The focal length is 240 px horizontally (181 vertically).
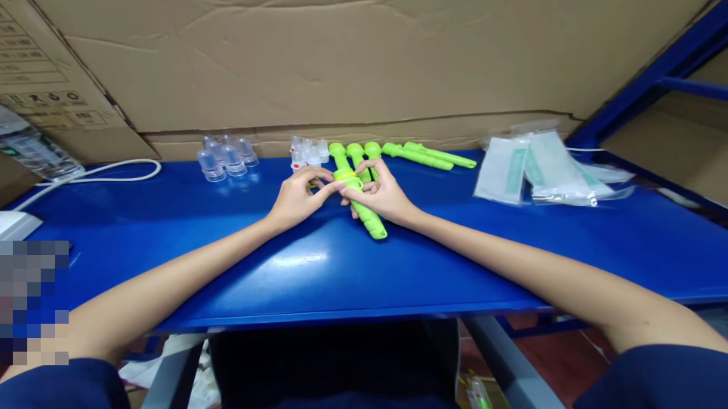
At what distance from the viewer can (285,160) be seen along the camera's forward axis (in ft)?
1.644

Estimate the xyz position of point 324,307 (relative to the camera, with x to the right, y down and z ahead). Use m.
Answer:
(-0.045, 0.149, 0.263)

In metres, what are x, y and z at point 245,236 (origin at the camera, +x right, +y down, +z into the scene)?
(-0.143, 0.051, 0.266)

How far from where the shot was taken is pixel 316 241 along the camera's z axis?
0.328m

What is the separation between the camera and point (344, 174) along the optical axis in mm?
354

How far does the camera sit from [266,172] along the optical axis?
1.626 feet

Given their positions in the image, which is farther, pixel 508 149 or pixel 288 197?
pixel 508 149

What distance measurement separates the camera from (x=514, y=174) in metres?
0.487

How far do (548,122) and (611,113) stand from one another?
0.105 meters

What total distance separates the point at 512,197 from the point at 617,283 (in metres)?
0.199

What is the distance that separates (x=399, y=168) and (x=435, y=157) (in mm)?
72

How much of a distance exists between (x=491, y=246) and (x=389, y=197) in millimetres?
134

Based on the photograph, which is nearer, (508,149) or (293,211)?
(293,211)

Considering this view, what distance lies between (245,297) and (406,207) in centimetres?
24.5

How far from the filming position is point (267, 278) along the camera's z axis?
0.906ft

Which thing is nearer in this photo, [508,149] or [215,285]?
[215,285]

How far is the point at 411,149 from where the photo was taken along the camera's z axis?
504 mm

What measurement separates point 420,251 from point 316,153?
0.927 ft

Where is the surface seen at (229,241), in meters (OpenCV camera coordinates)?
(-0.157, 0.058, 0.256)

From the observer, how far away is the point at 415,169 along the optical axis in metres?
0.501

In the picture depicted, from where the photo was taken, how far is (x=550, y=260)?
11.59 inches
